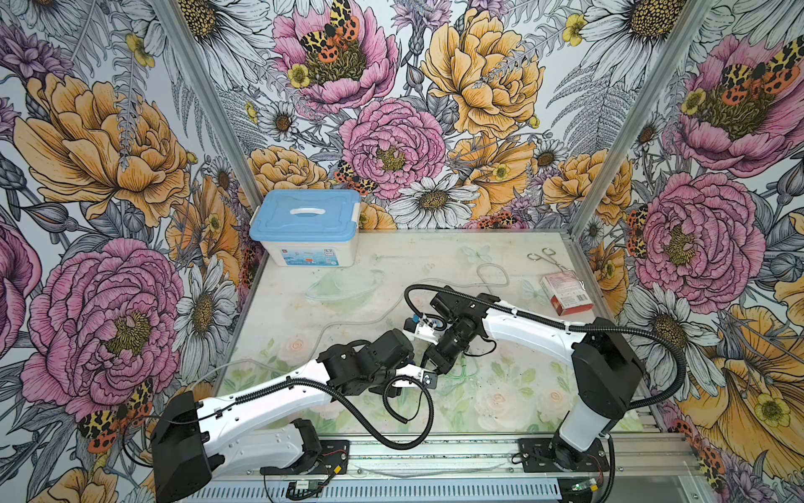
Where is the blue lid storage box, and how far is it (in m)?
(294, 238), 0.990 m
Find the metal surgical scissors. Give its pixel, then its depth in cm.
(549, 253), 117.1 cm
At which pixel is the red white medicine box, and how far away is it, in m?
(567, 295), 1.002 m
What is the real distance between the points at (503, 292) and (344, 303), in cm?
53.0
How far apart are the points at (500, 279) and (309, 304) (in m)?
0.648
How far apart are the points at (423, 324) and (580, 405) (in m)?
0.349
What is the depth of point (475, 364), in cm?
90.4
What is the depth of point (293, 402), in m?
0.480
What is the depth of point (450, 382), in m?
0.872
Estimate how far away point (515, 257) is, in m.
1.158
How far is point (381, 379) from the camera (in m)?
0.620
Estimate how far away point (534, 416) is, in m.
0.821
